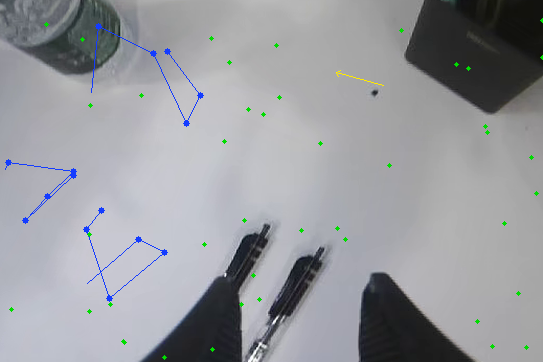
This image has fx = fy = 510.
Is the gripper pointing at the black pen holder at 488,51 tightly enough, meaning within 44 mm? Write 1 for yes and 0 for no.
0
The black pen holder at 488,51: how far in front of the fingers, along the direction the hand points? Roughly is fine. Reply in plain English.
174 mm.
